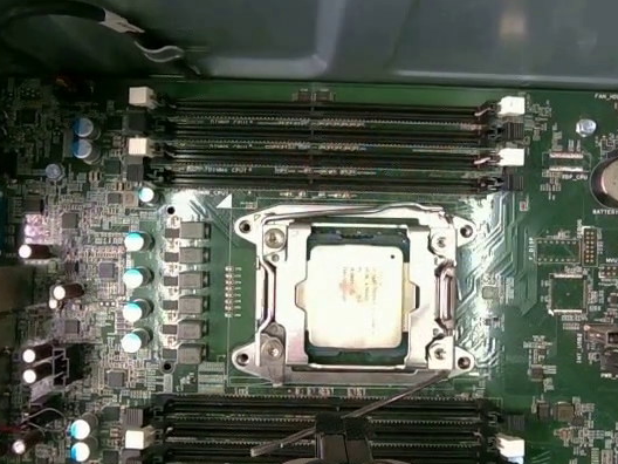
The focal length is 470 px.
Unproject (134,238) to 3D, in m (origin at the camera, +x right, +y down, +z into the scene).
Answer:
(-0.071, 0.003, 0.187)

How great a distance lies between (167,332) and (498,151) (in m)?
0.155

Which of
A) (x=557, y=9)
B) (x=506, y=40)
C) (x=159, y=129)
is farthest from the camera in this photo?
(x=159, y=129)

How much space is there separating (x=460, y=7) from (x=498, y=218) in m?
0.092

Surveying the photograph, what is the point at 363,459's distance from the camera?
112mm

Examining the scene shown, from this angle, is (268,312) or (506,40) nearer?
(506,40)

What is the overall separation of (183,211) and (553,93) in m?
0.168

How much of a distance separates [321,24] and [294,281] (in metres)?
0.097

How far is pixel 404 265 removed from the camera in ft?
0.629

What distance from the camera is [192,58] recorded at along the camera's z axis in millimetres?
188

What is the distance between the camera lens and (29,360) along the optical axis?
0.597 feet

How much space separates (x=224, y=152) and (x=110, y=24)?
0.204 feet

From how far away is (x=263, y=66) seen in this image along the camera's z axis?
19.4 cm

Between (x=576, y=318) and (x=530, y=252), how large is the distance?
0.035 metres

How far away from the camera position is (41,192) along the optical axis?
19.6 cm

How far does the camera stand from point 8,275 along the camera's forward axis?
0.179 metres

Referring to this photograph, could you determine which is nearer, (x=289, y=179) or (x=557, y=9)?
(x=557, y=9)

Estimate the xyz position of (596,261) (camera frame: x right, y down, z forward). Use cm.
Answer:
(12.5, 1.3, 20.0)

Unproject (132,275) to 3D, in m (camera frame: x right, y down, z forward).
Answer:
(-0.071, 0.018, 0.187)

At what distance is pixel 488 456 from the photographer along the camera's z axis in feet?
0.613

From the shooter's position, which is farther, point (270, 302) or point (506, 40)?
point (270, 302)

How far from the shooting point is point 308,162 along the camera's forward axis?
19.4cm

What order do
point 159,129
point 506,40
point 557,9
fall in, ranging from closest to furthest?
point 557,9 < point 506,40 < point 159,129
